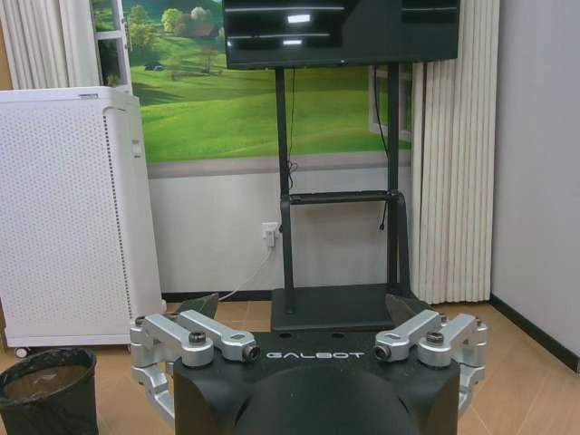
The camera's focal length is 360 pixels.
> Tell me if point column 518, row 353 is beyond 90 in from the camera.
no
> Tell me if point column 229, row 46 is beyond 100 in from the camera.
no
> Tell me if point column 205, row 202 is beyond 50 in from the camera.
yes
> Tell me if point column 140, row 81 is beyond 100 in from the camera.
no
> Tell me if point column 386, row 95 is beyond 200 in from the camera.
no
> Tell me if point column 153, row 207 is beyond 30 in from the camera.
yes
